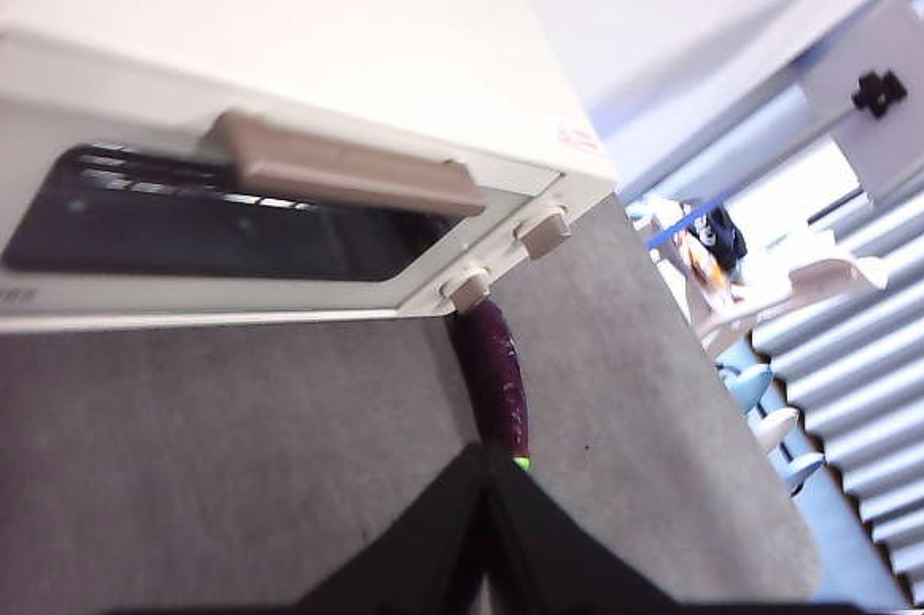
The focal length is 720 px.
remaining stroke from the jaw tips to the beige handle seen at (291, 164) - 16.3 cm
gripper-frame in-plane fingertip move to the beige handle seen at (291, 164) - 7.1 cm left, then 3.2 cm up
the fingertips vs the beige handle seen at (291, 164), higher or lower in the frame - lower
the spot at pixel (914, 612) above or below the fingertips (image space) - below
